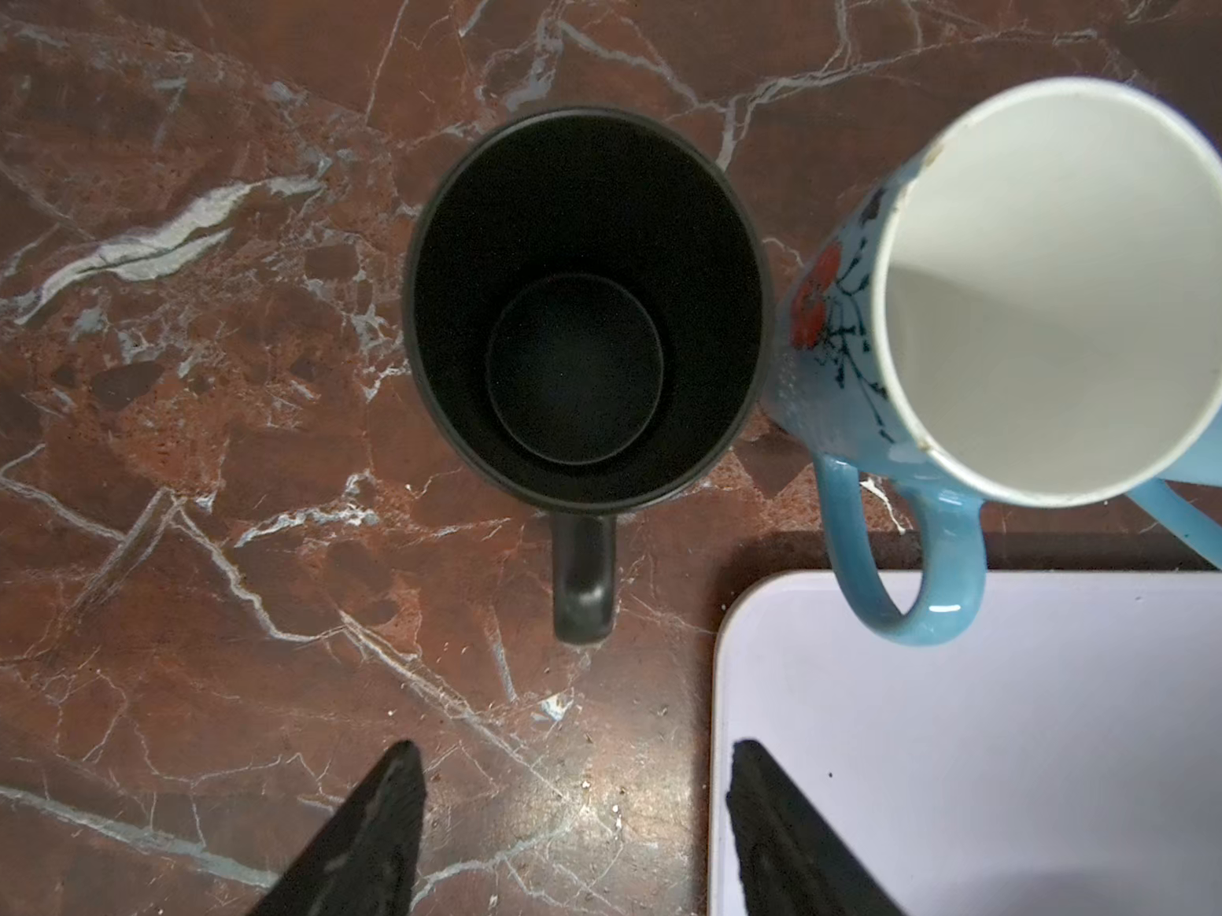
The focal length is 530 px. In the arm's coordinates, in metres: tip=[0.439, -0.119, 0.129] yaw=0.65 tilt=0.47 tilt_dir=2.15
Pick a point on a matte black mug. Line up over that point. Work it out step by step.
Matte black mug: at (585, 301)
Going straight down, the gripper lands at: (560, 607)
Error right in the picture ≈ 0.009 m
Error up in the picture ≈ 0.111 m
Picture right, in the arm's axes = (cos(yaw), sin(yaw)) = (cos(0.65), sin(0.65)) = (0.796, 0.605)
Picture up, in the arm's axes = (-sin(yaw), cos(yaw)) = (-0.605, 0.796)
Move = error right × picture right + error up × picture up = 0.009 × (0.796, 0.605) + 0.111 × (-0.605, 0.796) = (-0.060, 0.094) m
Target = tip + move = (0.439, -0.119) + (-0.060, 0.094) = (0.379, -0.025) m
Length of the move = √((-0.060)² + 0.094²) = 0.112 m
Lined up before moving (within 0.02 m)? 0.112 ≥ 0.02, so no
